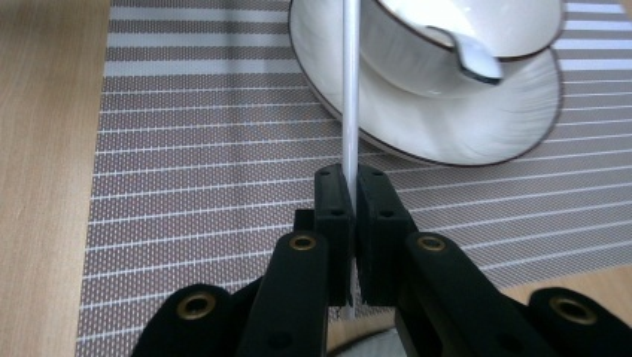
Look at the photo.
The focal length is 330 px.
<question>Quick one: depth of the spot at x=285, y=206? Use a full sentence.</question>
<answer>The camera sees the spot at x=285, y=206 at a depth of 176 millimetres.</answer>
<question>Tell which is farther away: the spot at x=544, y=165 or the spot at x=224, y=214. Use a full sentence.</question>
<answer>When the spot at x=544, y=165 and the spot at x=224, y=214 are compared by camera distance, the farther is the spot at x=544, y=165.</answer>
<question>what is the distance from camera to the spot at x=585, y=183 minus the distance to the spot at x=79, y=234
Use a full sentence.</question>
<answer>The spot at x=585, y=183 is more remote from the camera than the spot at x=79, y=234 by 67 millimetres.</answer>
<question>i need the depth for the spot at x=21, y=84
Use a full sentence.</question>
<answer>The scene depth at the spot at x=21, y=84 is 177 millimetres.</answer>
<question>distance camera the spot at x=473, y=186
Use a full sentence.</question>
<answer>The spot at x=473, y=186 appears at a camera distance of 203 millimetres.</answer>
